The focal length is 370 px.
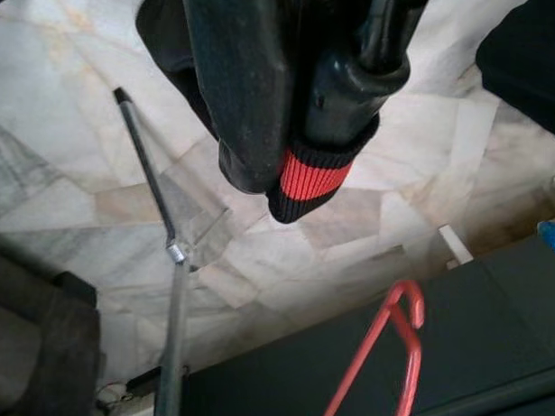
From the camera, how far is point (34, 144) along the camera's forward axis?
94.3cm

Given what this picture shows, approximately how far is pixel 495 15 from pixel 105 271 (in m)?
1.14

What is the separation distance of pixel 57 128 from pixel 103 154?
0.13 metres

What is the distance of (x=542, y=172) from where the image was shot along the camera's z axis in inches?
36.14

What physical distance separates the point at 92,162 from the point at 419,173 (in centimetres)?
89.8

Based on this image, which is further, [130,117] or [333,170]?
[130,117]

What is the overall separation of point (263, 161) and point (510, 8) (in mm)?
1070

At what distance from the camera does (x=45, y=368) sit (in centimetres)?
83.8

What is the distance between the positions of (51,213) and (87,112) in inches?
13.42

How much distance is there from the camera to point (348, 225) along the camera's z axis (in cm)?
94.7

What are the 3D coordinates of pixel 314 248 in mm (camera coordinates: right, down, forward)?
(96, 103, 945)

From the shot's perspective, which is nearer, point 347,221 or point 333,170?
point 333,170

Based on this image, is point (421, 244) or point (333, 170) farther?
point (421, 244)

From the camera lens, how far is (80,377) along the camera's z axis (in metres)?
0.85

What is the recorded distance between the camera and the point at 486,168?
944 millimetres

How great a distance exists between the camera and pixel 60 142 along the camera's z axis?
953 millimetres

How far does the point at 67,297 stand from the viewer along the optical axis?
2.938 ft

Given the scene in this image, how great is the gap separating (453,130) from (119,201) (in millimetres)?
965

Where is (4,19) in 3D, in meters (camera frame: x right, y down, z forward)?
(-0.520, -0.360, 0.694)

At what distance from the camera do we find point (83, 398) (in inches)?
33.12

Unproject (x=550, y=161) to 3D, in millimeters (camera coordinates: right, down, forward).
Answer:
(698, -120, 931)
